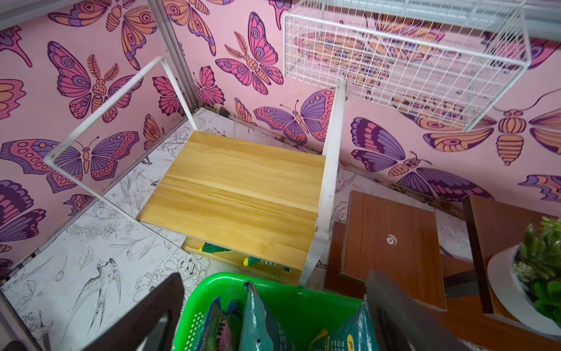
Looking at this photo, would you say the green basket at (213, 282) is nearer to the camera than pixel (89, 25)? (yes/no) Yes.
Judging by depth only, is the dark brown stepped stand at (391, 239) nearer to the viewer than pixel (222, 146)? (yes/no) Yes.
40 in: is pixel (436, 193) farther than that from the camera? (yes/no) No.
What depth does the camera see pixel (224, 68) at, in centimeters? 64.5 cm.
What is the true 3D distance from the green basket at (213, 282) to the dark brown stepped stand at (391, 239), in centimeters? 33.1 cm.
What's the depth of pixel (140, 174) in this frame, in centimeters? 63.4 cm.
